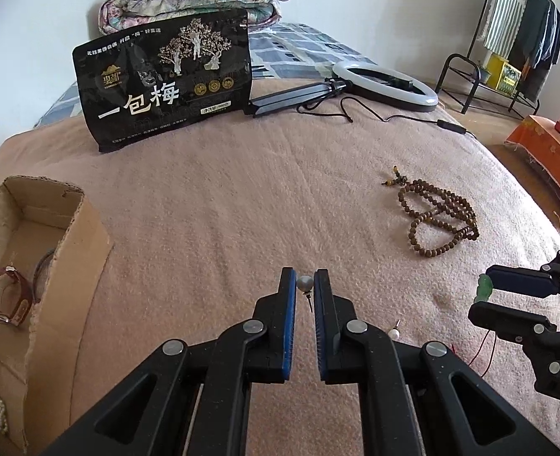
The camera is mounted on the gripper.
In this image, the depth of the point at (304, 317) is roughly 0.176m.
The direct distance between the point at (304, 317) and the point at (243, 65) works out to 0.319m.
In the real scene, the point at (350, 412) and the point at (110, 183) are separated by 0.310m, point to point.
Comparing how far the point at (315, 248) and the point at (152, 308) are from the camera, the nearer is the point at (152, 308).
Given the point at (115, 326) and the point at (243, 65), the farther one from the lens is the point at (243, 65).
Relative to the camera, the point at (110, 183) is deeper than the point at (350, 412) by 0.111m.
